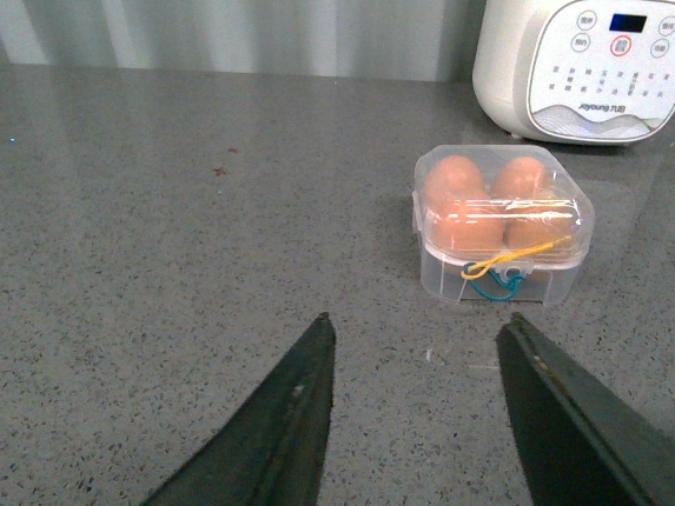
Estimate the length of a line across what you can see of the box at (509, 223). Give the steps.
True size: about 10.1 cm
Edge pixels: (414, 221), (593, 226)
Apparent size = sqrt((593 - 414)^2 + (226 - 221)^2) = 179 px
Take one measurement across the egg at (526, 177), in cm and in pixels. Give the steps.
True size: about 3.4 cm
Edge pixels: (496, 177), (550, 177)
Apparent size = 550 - 496 = 54 px
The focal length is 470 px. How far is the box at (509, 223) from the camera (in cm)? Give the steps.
Distance = focal length * true size / apparent size = 470 * 10.1 / 179 = 26.5 cm
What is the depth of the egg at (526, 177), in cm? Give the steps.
Distance = focal length * true size / apparent size = 470 * 3.4 / 54 = 29.6 cm
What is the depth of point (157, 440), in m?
0.201
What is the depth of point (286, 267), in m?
0.305
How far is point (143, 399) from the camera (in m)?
0.217
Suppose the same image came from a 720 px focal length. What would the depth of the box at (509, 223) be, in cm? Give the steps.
Distance = focal length * true size / apparent size = 720 * 10.1 / 179 = 40.6 cm
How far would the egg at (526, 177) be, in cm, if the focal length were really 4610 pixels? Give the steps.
Distance = focal length * true size / apparent size = 4610 * 3.4 / 54 = 290.3 cm
